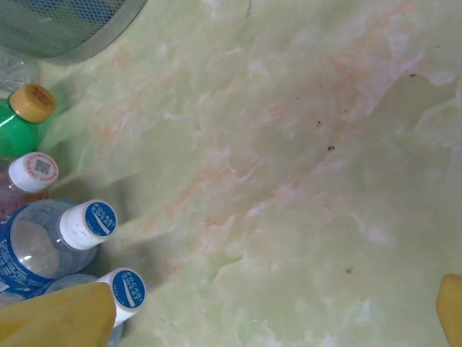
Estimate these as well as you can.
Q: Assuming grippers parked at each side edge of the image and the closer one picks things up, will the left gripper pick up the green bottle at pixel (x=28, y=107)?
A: yes
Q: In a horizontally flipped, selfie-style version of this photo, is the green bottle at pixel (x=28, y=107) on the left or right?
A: right
